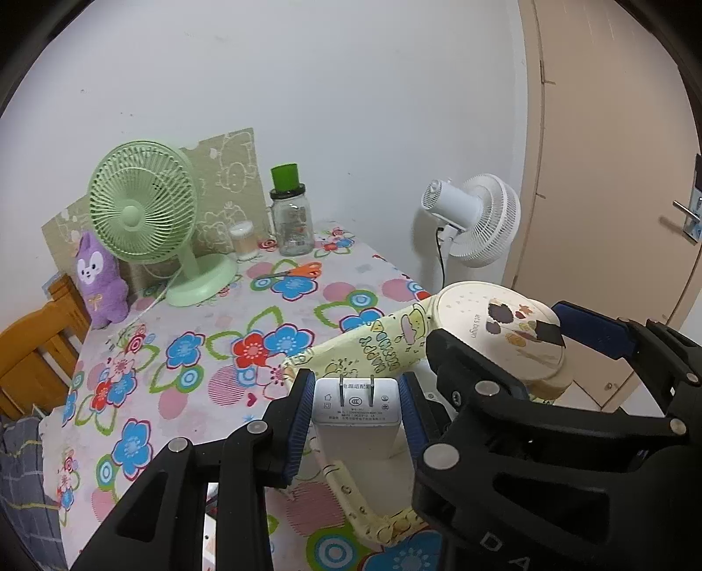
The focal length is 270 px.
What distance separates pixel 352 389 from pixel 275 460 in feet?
0.177

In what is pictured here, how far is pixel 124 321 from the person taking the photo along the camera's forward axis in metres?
0.427

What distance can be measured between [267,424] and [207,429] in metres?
0.255

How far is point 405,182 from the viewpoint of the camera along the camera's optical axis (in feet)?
2.404

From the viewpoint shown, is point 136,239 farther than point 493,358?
Yes

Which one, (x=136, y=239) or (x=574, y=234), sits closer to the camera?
(x=136, y=239)

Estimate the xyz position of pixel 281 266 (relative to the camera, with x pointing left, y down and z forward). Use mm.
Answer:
(146, -80, 523)

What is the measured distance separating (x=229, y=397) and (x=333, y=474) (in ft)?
0.687

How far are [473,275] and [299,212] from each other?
3.078 feet

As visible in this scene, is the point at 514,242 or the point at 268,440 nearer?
the point at 268,440

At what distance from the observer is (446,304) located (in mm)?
125

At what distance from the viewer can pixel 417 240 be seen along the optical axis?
2.896 ft

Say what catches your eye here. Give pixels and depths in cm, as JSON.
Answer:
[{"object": "desk", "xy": [184, 352], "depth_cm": 35.6}, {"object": "white power adapter", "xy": [356, 406], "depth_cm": 11.3}]

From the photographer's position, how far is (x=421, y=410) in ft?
0.277

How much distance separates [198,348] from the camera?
14.11 inches

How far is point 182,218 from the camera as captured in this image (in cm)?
34.0

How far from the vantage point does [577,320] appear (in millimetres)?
110

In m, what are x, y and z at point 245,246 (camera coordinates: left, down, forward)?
(0.237, -0.132, 0.542)
